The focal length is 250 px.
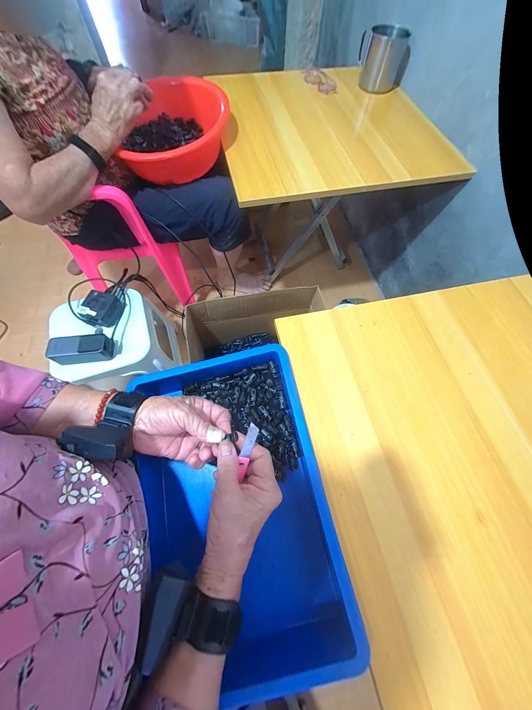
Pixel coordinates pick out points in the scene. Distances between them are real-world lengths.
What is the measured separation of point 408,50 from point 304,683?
4.386 ft

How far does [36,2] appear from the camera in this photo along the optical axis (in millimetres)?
593

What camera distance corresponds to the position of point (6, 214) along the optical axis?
1.207m

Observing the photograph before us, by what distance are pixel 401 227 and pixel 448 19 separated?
464 mm

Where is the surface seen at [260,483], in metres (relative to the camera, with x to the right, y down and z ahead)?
(-0.007, 0.145, 0.280)

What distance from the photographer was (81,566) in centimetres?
20.2

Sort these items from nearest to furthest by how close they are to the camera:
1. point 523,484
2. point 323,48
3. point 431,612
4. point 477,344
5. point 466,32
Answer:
point 431,612
point 523,484
point 477,344
point 466,32
point 323,48

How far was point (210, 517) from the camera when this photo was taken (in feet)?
0.861

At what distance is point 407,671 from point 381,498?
15.5 cm

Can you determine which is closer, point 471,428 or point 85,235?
point 471,428

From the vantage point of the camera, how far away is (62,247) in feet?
3.703

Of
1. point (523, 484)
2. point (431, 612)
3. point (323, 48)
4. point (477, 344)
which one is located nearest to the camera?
point (431, 612)

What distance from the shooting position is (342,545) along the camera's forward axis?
29.1cm

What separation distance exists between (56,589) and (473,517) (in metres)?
0.435

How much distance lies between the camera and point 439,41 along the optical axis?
0.631 m

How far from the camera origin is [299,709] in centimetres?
55.3

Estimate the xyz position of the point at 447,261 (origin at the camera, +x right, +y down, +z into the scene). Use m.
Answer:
(0.554, -0.286, 0.752)

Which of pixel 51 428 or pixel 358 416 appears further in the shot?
pixel 358 416

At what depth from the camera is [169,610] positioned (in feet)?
0.743

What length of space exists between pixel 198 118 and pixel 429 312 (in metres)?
0.819

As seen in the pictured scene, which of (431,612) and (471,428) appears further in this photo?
(471,428)

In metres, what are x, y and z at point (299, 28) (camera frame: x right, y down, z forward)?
(0.160, -1.551, 1.173)

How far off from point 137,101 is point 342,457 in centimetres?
79.3
